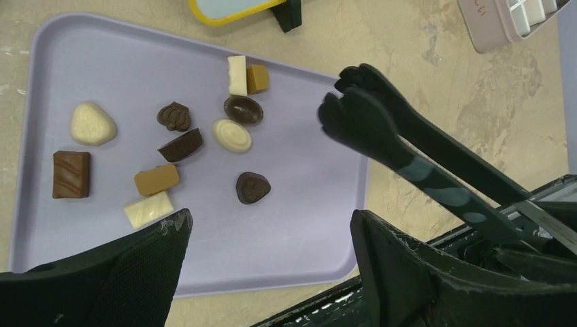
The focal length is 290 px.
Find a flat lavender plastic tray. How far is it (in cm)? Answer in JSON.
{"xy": [306, 225], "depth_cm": 31.2}
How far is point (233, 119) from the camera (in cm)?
26.5
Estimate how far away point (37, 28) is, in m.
0.213
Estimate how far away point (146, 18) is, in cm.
24.3
